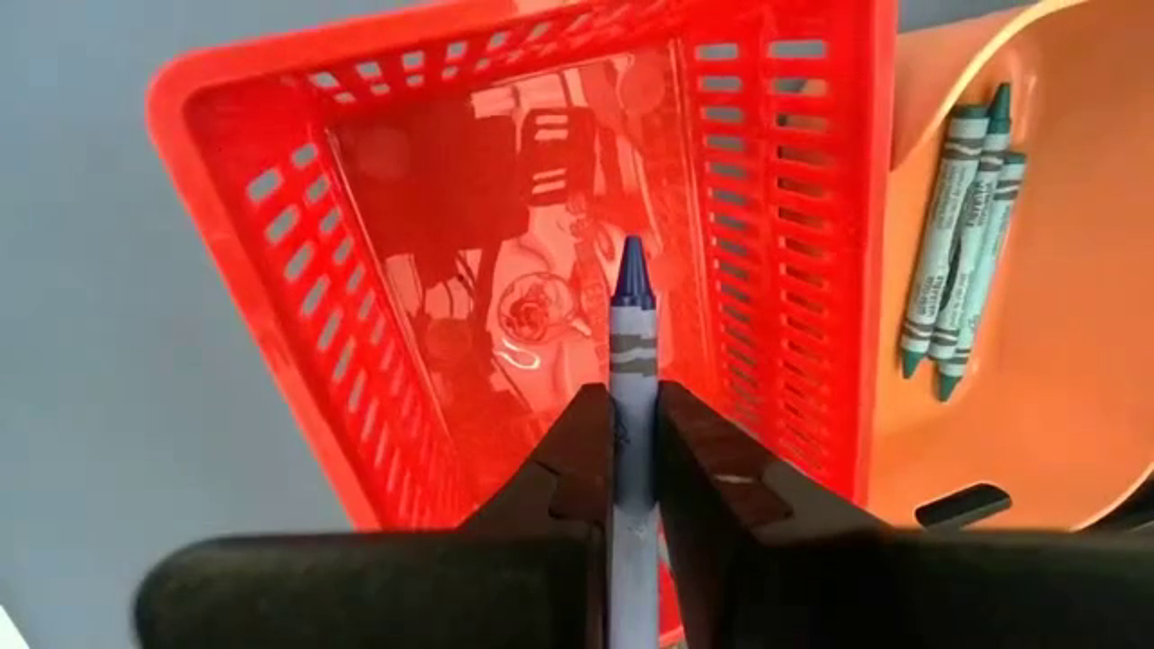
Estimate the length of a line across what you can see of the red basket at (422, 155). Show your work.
Physical size ≈ 11.7 cm
Opposite edges: (219, 264), (877, 264)
Size in pixels = 877 − 219 = 658 px
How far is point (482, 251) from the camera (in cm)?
15.1
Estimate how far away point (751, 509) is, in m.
0.063
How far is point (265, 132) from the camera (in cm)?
9.9
